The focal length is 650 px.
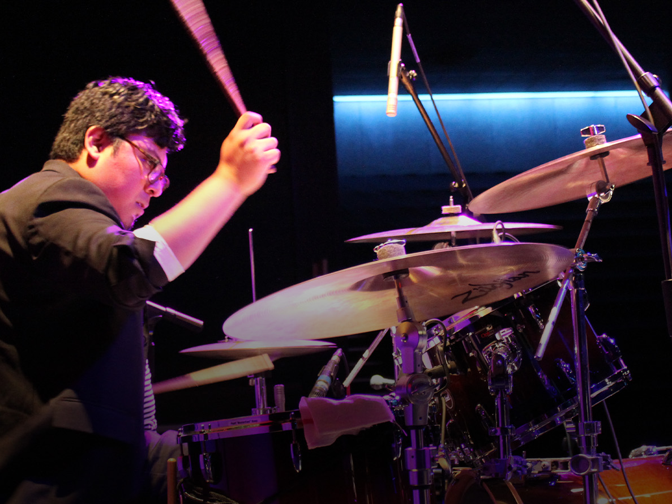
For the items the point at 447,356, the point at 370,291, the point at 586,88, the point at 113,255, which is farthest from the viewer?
the point at 586,88

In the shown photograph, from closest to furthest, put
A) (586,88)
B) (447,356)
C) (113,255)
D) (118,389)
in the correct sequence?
(113,255)
(118,389)
(447,356)
(586,88)

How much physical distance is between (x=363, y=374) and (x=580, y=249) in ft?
10.4

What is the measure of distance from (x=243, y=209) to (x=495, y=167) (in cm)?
309

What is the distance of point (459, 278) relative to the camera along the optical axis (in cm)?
192

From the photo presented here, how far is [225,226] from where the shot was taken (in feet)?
13.6

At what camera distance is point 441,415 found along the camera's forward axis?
2474 mm

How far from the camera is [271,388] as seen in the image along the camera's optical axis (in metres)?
4.08

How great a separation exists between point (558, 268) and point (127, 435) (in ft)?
4.24

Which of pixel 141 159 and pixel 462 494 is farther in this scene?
pixel 462 494

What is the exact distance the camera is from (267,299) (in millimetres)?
1660

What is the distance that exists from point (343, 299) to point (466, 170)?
4634 millimetres

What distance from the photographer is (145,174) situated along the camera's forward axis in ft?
4.91

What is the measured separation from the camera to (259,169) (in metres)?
1.29

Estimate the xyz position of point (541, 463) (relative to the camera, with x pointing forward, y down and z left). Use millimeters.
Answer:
(2209, 737, -716)

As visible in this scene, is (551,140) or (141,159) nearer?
(141,159)

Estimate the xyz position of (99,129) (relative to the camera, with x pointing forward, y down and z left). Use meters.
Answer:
(1.48, -0.27, 0.51)

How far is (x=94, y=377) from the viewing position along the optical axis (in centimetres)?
126

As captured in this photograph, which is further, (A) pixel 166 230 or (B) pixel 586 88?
(B) pixel 586 88

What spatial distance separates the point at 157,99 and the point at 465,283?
101 centimetres

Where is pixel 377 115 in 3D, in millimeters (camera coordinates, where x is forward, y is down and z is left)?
(6080, -1281, -398)

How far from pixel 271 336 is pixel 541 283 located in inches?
37.4

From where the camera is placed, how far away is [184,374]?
3907 mm
